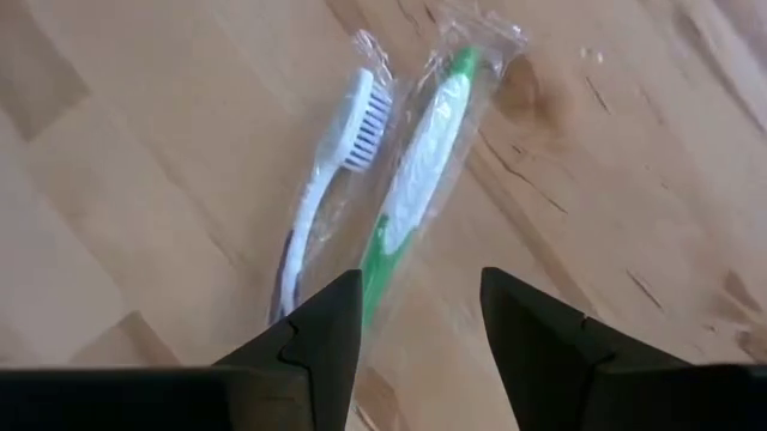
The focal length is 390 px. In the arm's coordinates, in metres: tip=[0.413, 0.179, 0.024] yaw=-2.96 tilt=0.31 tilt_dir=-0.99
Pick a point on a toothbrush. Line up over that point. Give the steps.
Toothbrush: pixel (427, 155)
Going straight down, the gripper lands at: (432, 264)
Gap right in the picture ≈ -0.002 m
Gap up in the picture ≈ 0.037 m
Picture right, in the arm's axes = (cos(yaw), sin(yaw)) = (cos(-2.96), sin(-2.96)) = (-0.984, -0.181)
Picture up, in the arm's axes = (-sin(yaw), cos(yaw)) = (0.181, -0.984)
Move = gap right × picture right + gap up × picture up = -0.002 × (-0.984, -0.181) + 0.037 × (0.181, -0.984) = (0.009, -0.036) m
Target = tip + move = (0.413, 0.179) + (0.009, -0.036) = (0.422, 0.143) m
Distance to move = √(0.009² + (-0.036)²) = 0.037 m
Already lined up (within 0.02 m)? 0.037 ≥ 0.02, so no
